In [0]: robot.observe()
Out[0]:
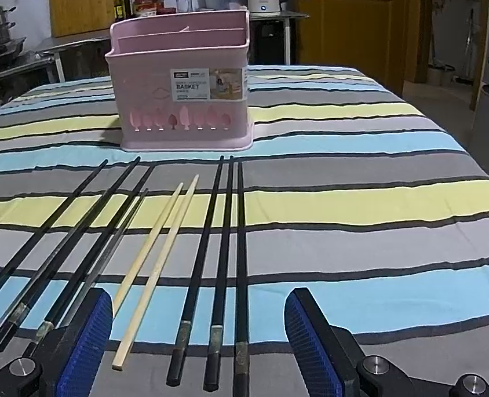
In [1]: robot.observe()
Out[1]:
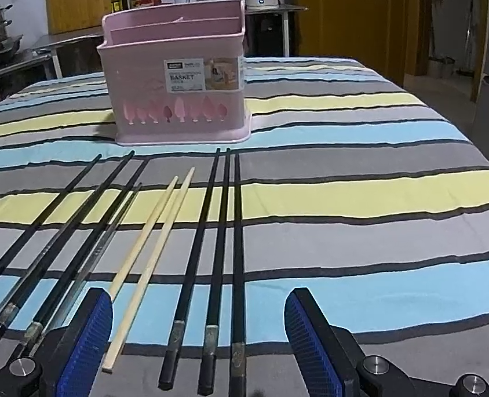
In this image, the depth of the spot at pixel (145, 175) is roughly 31.2 centimeters.
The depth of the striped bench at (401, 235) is 23.7 centimeters.
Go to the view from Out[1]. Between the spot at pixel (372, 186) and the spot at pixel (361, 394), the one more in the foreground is the spot at pixel (361, 394).
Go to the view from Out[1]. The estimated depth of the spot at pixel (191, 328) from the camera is 18.4 centimeters.
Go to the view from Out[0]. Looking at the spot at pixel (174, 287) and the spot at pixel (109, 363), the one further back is the spot at pixel (174, 287).
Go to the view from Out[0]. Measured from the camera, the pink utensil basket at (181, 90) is 34.1 centimeters away.
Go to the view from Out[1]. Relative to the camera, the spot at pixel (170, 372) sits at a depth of 16.1 centimeters.
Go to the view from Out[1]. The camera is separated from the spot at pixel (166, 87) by 33.2 centimeters.
